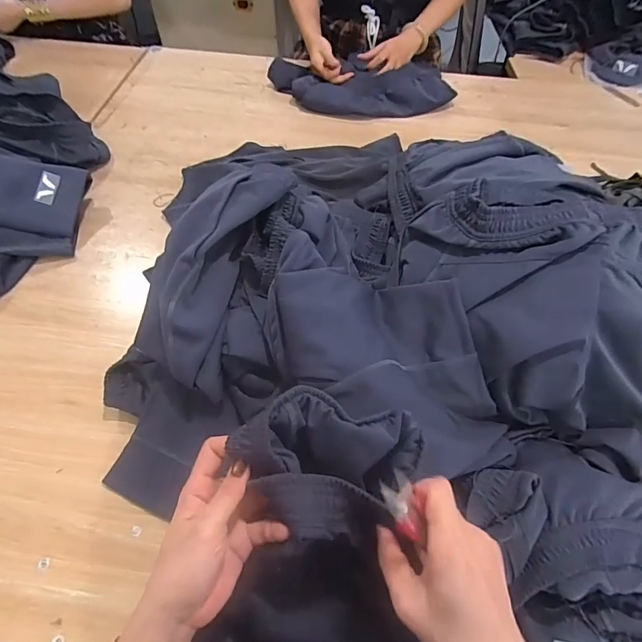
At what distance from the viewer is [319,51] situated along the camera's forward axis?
0.914 m

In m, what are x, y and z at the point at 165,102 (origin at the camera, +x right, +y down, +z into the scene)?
(-0.338, -0.475, 0.928)

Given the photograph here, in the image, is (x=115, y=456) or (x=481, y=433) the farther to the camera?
(x=115, y=456)

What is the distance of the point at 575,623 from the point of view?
0.397m

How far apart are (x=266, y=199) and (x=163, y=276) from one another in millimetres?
153

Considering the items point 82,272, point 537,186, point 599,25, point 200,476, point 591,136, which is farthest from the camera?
point 599,25

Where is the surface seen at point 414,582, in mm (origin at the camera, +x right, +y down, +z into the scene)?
(63, 176, 287)

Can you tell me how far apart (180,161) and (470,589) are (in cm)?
82.9

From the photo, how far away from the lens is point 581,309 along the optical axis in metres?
0.411

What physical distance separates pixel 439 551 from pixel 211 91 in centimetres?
100.7

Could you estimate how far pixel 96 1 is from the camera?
102.3 cm

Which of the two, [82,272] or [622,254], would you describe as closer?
[622,254]

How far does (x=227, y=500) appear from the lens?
31.5 cm

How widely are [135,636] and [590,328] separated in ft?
1.467

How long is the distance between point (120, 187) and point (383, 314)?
58.6cm

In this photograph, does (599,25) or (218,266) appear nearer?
(218,266)

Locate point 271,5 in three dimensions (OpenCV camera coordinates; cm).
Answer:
(-19.9, -126.4, 170.8)

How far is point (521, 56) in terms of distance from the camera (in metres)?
1.167

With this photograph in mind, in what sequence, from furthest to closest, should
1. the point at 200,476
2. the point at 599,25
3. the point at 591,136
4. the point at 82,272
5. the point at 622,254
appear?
the point at 599,25 > the point at 591,136 > the point at 82,272 > the point at 622,254 > the point at 200,476

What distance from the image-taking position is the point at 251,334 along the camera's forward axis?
1.601 ft

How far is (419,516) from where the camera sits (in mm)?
286

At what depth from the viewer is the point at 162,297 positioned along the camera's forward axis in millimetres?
487

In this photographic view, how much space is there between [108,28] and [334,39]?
2.054 ft
